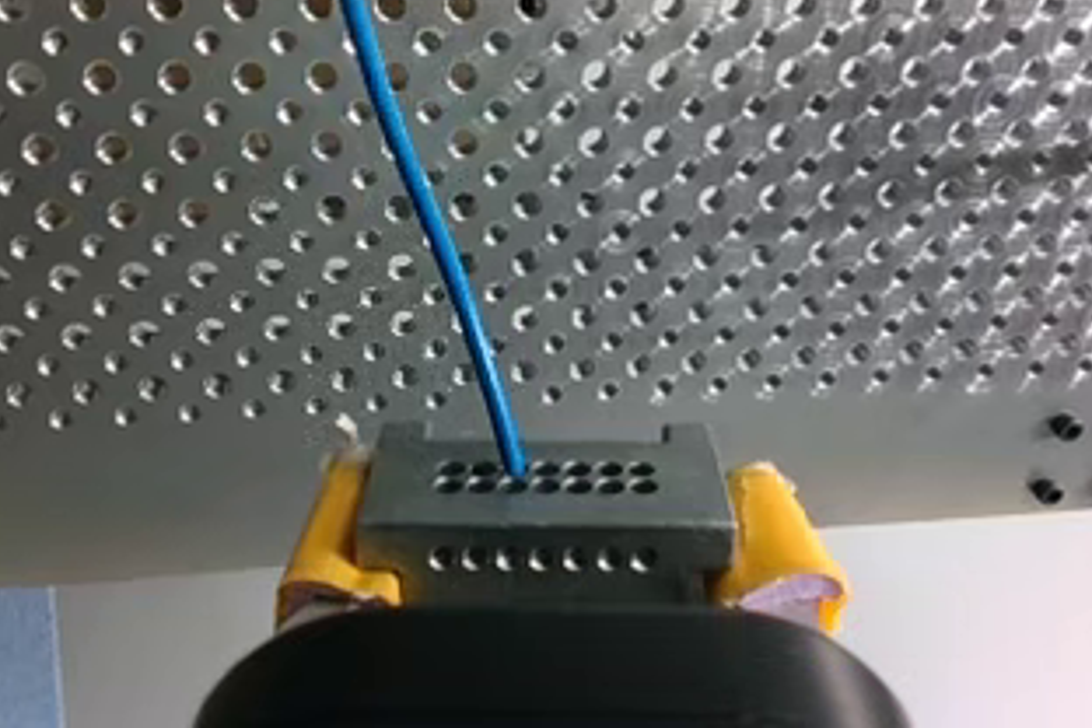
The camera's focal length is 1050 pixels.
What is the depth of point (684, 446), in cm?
13.1
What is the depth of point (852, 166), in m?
0.341
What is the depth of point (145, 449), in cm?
35.3
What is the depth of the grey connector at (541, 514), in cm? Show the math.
Actual size ≈ 4.2 cm
Opposite edges: (358, 514), (729, 514)
Apparent size = 729 − 358 = 371 px
Depth = focal length × actual size ÷ apparent size = 1050 × 4.2 ÷ 371 = 11.9 cm
